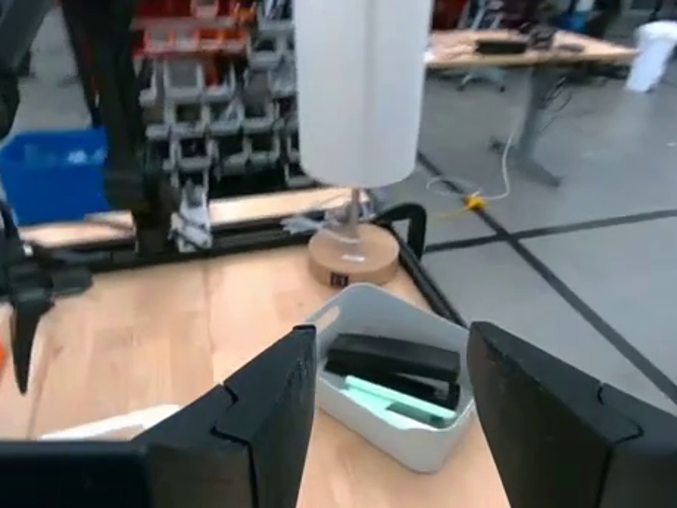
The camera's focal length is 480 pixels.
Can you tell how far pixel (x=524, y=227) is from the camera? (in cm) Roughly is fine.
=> It's roughly 254 centimetres from the lens.
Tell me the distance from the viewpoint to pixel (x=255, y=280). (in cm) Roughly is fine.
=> 71 centimetres.
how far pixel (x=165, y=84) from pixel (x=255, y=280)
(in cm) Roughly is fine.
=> Straight line: 179 centimetres.
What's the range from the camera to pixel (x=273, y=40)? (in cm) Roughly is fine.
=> The camera is 216 centimetres from pixel (x=273, y=40).
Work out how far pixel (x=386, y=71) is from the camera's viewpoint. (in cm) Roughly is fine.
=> It's about 52 centimetres away.
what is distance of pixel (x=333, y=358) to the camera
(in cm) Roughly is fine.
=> Approximately 54 centimetres.
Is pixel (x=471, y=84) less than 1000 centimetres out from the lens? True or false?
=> True.
